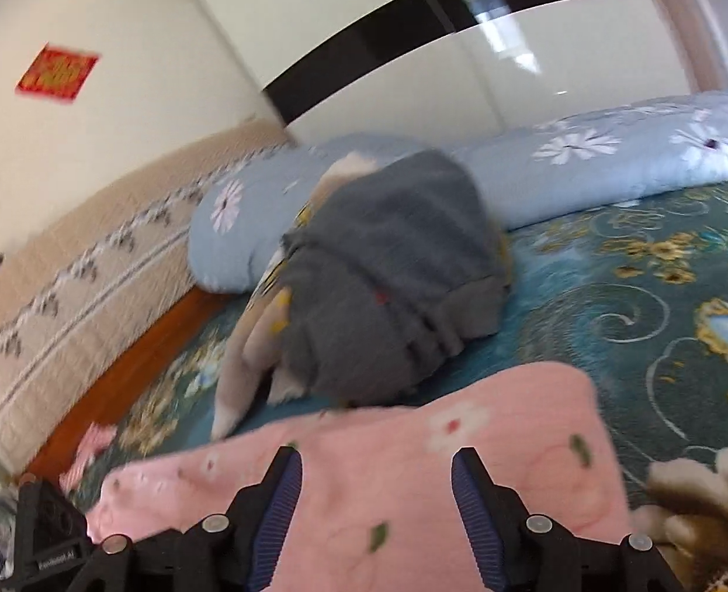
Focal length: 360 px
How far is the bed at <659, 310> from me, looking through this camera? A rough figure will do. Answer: The range from the camera to the bed at <659, 310> is 24 centimetres.
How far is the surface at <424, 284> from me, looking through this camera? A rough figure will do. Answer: The range from the camera to the surface at <424, 284> is 30 centimetres.
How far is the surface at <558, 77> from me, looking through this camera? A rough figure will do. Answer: The range from the camera to the surface at <558, 77> is 124 centimetres.
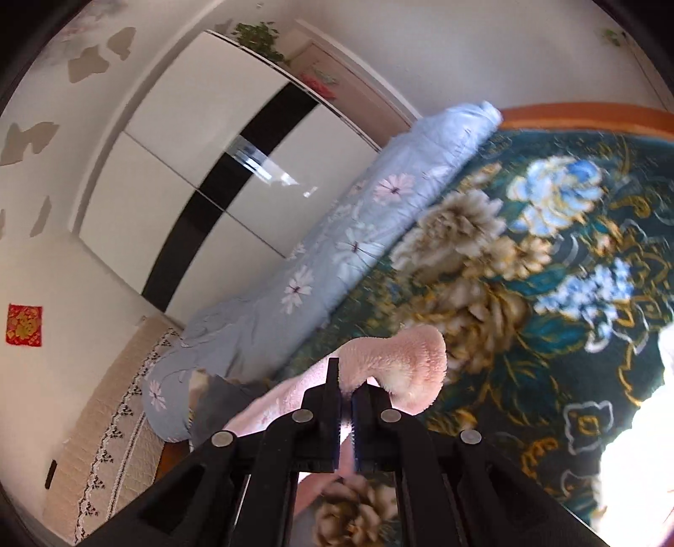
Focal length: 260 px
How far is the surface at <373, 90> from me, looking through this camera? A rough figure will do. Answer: The range from the camera to the surface at <373, 90> is 259 centimetres.
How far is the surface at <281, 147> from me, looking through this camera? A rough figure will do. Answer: The range from the camera to the surface at <281, 147> is 152 centimetres.
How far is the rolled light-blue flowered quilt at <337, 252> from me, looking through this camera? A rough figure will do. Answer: The range from the camera to the rolled light-blue flowered quilt at <337, 252> is 72 centimetres.
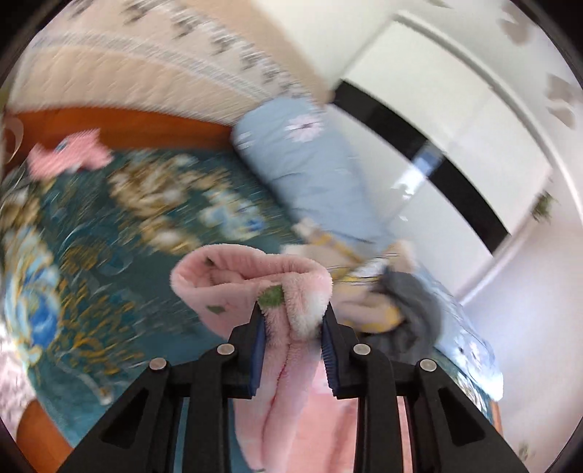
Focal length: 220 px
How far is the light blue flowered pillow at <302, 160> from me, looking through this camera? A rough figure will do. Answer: The range from the camera to the light blue flowered pillow at <302, 160> is 78 centimetres.
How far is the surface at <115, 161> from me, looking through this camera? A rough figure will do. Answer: The range from the camera to the surface at <115, 161> is 42 centimetres.
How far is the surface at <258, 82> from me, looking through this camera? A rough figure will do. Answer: The range from the camera to the surface at <258, 82> is 71 centimetres.
